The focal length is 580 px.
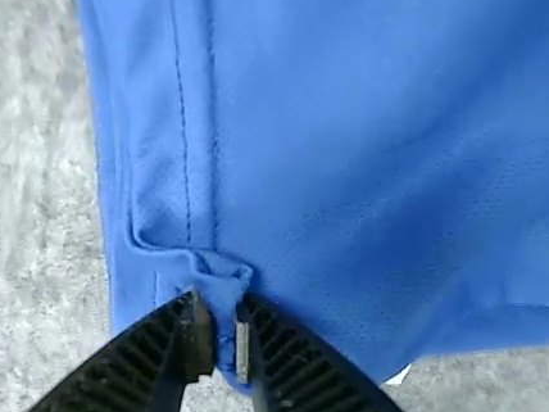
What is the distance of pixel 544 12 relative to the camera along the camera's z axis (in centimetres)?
12.4

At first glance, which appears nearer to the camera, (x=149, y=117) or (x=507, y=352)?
(x=149, y=117)

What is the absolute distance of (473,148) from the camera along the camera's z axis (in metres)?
0.134

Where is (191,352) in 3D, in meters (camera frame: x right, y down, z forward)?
(-0.017, 0.031, 0.121)

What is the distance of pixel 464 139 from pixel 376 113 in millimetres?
21

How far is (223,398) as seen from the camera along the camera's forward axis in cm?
17.1

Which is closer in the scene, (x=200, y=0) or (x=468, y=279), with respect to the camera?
(x=200, y=0)

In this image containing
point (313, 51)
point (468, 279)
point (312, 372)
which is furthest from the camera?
point (468, 279)

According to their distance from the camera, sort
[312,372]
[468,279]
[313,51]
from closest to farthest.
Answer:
[312,372]
[313,51]
[468,279]

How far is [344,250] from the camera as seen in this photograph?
0.462 ft

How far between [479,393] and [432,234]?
6.2 centimetres

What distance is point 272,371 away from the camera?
0.345 ft

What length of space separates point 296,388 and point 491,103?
0.076 m

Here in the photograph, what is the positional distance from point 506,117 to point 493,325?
5.3cm

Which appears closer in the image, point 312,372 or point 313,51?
point 312,372

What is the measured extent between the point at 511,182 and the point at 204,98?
0.073 meters

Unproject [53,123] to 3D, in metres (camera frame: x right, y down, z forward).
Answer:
(-0.053, -0.020, 0.137)

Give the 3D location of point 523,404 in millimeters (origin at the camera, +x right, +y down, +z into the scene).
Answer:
(74, 59, 177)

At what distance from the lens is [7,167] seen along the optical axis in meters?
0.141

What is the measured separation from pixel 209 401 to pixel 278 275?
5.5 cm

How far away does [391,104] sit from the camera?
0.420 ft

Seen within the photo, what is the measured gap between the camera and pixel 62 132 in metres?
0.138

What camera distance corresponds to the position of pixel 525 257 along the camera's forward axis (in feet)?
0.481
